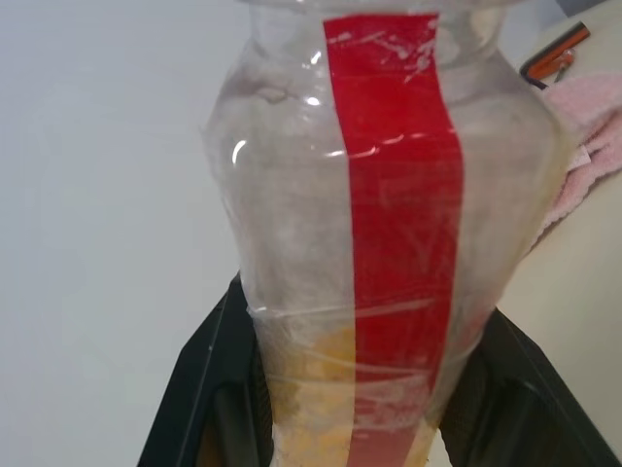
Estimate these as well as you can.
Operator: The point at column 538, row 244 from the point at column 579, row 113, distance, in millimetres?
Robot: about 139 millimetres
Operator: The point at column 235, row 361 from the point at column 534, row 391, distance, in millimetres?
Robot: about 48 millimetres
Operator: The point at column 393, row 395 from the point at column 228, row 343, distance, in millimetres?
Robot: about 29 millimetres
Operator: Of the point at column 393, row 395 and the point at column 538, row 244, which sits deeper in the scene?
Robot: the point at column 538, row 244
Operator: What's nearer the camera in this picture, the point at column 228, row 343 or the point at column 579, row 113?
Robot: the point at column 228, row 343
